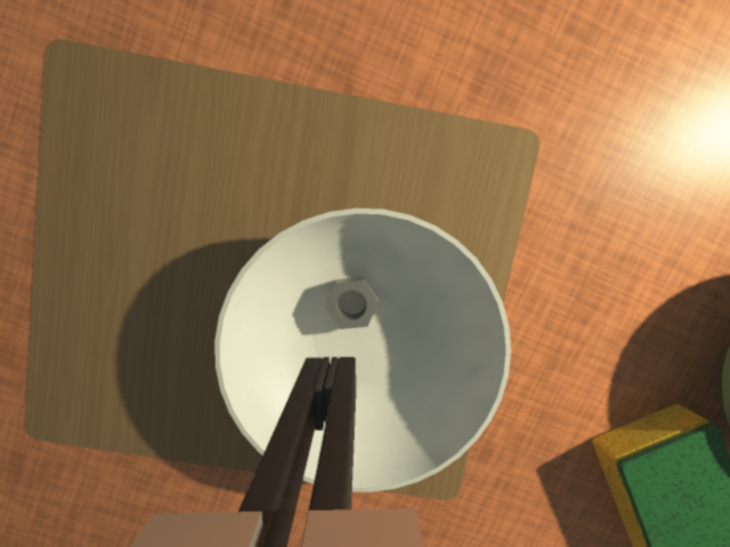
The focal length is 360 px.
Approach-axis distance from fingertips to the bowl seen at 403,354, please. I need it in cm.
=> Approx. 13.0cm.
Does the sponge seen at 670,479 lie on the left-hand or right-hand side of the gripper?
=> Right, I think.
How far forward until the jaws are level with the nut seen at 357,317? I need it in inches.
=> Something like 4.5in.
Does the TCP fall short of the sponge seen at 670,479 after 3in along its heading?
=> Yes.
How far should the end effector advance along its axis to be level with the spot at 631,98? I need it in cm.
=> Still 13.4cm.
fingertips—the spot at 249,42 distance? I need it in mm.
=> 228mm.
